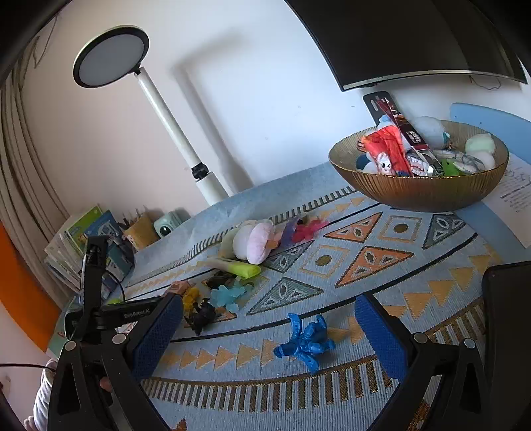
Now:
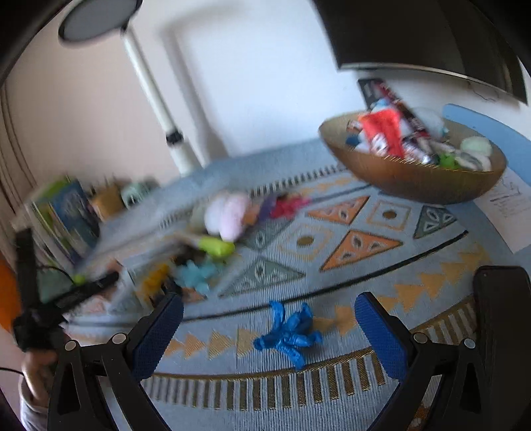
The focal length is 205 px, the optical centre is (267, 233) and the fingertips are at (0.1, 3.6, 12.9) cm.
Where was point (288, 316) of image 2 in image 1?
[304, 327]
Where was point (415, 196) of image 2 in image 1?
[423, 207]
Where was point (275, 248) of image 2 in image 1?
[296, 268]
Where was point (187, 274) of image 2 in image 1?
[218, 295]
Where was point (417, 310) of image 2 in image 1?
[426, 316]
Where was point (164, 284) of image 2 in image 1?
[197, 305]
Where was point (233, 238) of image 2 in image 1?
[258, 261]
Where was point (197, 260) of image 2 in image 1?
[228, 283]
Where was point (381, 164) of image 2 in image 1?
[385, 182]
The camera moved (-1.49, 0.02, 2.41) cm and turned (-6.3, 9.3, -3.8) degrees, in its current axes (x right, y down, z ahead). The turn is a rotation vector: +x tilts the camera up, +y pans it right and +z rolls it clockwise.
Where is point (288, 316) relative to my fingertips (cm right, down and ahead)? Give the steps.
Match in image 1: (304, 327)
Lens distortion: too large to triangulate
Depth ≈ 15.9 cm
Right of the camera ≈ 1.7 cm
Down from the camera ≈ 6.9 cm
Offset = (right, down, depth) - fingertips = (1.7, 6.9, 15.9) - (0.1, 3.6, 12.9) = (1.6, 3.3, 3.0) cm
If I closed now, would that point be between the fingertips? no
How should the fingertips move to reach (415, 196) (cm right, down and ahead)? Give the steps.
Match in image 1: (423, 207)
Lens distortion: large, but it mostly cancels out here
With the camera's turn undone = (423, 207) rotated by (6.3, -9.3, 3.8) degrees = (380, 196)
Parallax in x = 380 - 415 = -35 px
Pixels from centre = 380 - 267 = 113 px
Depth = (focal length × move right - pixels from centre × move ahead) / parallax = (205 × (-1.49) - 113 × 2.41) / (-35) = (-305.45 - 272.33) / (-35) = -577.78 / (-35) = 16.5 cm
Right of the camera ≈ 15.0 cm
Down from the camera ≈ -3.8 cm
Offset = (right, down, depth) - fingertips = (15.0, -3.8, 16.5) - (0.1, 3.6, 12.9) = (14.9, -7.4, 3.6) cm
If I closed now, would that point be between the fingertips? no
